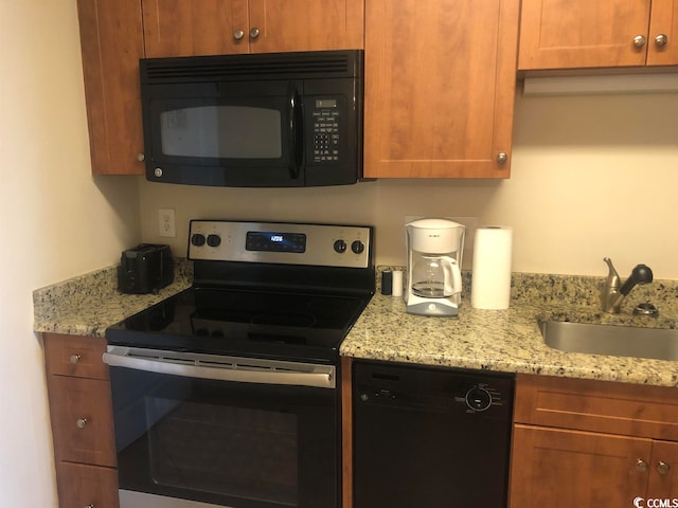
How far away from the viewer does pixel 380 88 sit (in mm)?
1696

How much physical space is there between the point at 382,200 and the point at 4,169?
3.99ft

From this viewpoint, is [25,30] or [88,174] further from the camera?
[88,174]

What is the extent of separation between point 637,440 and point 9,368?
1.77m

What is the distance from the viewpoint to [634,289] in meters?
1.89

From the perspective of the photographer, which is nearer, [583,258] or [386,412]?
[386,412]

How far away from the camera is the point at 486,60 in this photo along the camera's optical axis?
1610 millimetres

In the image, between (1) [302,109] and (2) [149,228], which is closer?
(1) [302,109]

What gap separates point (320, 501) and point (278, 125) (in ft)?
3.69

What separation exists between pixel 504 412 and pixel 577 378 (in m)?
0.21

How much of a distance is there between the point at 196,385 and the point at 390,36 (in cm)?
118

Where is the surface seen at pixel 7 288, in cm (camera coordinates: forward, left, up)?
(164, 97, -10)

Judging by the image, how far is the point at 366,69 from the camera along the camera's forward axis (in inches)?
66.6

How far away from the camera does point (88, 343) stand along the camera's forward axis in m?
1.75

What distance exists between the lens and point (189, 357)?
5.32 ft

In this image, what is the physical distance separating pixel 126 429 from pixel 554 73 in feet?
5.68

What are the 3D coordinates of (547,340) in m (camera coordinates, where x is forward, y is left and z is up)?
(1.89, -0.70, -0.29)

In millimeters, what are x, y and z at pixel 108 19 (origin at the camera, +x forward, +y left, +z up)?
(1839, 760, 774)

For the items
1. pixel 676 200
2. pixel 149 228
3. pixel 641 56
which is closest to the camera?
pixel 641 56

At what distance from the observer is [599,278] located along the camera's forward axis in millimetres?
1922

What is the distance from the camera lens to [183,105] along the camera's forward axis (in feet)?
5.92

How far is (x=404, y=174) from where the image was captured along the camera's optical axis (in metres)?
1.73

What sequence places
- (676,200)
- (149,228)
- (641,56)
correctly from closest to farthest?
(641,56) < (676,200) < (149,228)
